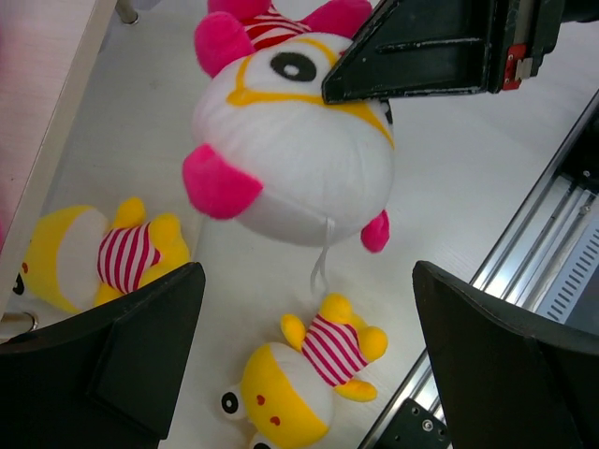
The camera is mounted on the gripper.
### Determine the axial distance between the fingertips and the pink toy seen at x=238, y=28. Tell me briefly.
4.9 inches or so.

### Which way, and how far, should the hand shift sideways to be centered on the yellow toy seen at x=284, y=393? Answer in a sentence.
That's 0.9 inches to the left.

### If I wanted my jaws lined up with the pink toy seen at x=238, y=28, how far would I slide sideways? Tell me briefly.
Close to 1.5 inches to the left.

### How far ahead of the fingertips, along the gripper's axis, is the yellow toy seen at x=284, y=393? Tell me briefly.
Looks like 1.3 inches.

